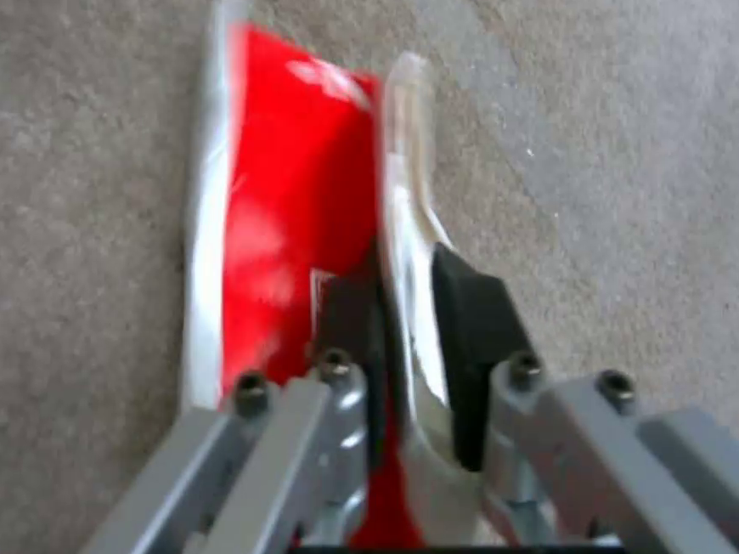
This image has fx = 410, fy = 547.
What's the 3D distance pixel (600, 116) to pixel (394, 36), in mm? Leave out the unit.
149
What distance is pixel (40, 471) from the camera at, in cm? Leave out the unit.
11.0
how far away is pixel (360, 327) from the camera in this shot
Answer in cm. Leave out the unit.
10.1
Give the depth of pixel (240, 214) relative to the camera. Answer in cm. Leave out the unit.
12.8
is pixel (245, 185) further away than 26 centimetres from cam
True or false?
false
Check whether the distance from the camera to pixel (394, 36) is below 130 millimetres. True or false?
false
